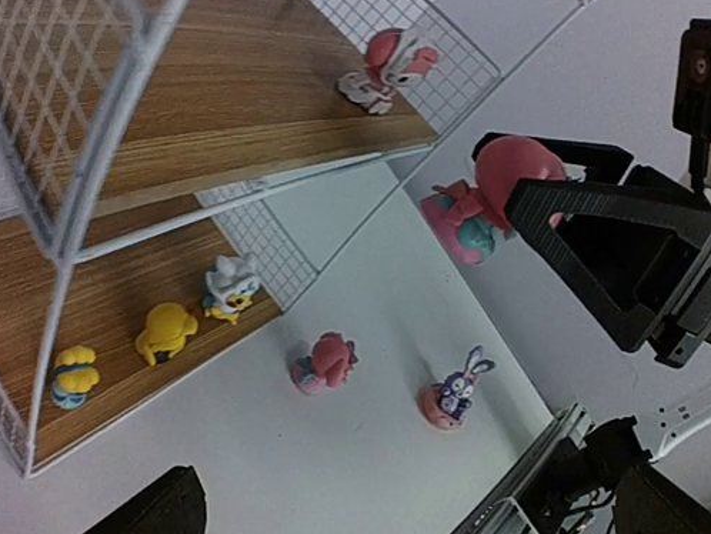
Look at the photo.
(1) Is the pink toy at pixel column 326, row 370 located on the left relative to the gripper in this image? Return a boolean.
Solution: True
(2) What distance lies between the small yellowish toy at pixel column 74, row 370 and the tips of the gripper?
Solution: The small yellowish toy at pixel column 74, row 370 is 26.2 cm away.
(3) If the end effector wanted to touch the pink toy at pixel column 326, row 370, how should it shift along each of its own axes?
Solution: The TCP reaches the pink toy at pixel column 326, row 370 after a tool-frame translation of 7.9 cm to the left, 19.5 cm down and 28.1 cm forward.
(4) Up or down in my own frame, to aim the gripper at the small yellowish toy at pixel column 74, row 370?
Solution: For pointing at the small yellowish toy at pixel column 74, row 370, the required vertical shift in the tool frame is down.
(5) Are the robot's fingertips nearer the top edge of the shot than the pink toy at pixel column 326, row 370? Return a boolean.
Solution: False.
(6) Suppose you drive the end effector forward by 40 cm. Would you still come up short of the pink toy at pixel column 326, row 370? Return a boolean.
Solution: False
